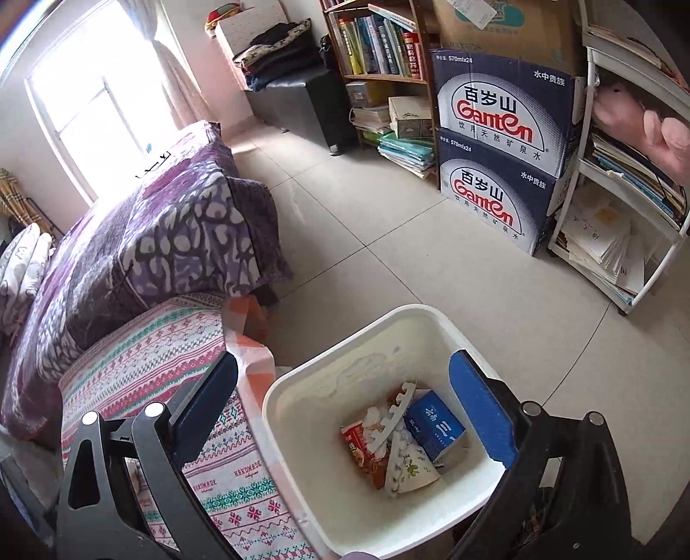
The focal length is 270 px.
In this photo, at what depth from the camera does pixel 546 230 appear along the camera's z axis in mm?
517

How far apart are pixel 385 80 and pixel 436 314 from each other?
941 mm

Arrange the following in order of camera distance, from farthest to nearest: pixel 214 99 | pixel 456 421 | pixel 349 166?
pixel 214 99 → pixel 349 166 → pixel 456 421

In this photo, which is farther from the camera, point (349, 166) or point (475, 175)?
point (349, 166)

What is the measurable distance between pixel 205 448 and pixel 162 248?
0.366 meters

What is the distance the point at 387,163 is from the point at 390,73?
0.374 meters

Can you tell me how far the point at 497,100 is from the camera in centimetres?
40.0

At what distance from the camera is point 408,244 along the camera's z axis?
2.309 ft

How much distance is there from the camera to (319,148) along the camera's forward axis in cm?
121.7

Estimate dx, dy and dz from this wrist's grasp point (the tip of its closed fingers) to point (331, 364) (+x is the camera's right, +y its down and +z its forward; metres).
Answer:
(-0.016, 0.054, 0.154)

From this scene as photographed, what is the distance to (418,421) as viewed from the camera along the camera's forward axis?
39.6 cm

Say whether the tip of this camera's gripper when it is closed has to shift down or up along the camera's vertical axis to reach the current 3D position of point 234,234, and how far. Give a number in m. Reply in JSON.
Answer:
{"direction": "up", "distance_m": 0.123}

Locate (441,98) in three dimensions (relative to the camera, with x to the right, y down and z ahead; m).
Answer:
(0.250, -0.477, 0.537)

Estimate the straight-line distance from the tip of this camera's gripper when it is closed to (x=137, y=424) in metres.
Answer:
0.100

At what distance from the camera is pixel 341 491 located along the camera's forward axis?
0.287 metres

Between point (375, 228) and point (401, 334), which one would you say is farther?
point (375, 228)

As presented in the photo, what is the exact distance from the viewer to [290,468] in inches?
8.27

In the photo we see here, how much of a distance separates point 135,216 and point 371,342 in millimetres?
640

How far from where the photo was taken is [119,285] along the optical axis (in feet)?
1.315

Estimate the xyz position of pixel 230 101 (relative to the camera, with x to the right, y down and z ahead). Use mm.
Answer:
(-994, -1570, 1768)

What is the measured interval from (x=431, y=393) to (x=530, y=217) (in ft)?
1.529

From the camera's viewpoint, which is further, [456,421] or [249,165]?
[249,165]

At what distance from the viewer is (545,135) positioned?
0.358m

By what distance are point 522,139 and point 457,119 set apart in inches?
7.57

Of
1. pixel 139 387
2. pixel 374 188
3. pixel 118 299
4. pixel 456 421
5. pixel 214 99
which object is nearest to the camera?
pixel 139 387

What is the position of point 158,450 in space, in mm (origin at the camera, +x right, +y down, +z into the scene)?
(-50, 46, 48)

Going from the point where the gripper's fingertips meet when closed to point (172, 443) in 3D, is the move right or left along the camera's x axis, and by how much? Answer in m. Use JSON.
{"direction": "left", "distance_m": 0.053}
